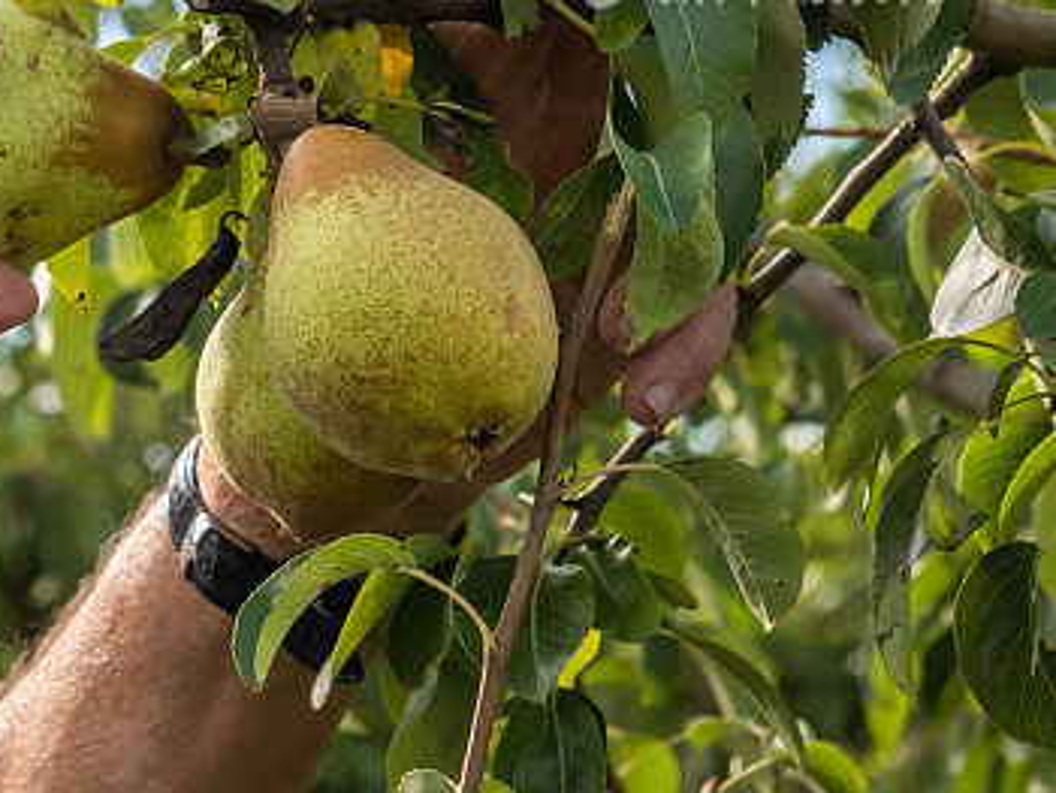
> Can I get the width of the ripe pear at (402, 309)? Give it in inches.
2.6 in
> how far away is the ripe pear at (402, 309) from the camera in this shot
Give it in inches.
31.7 in
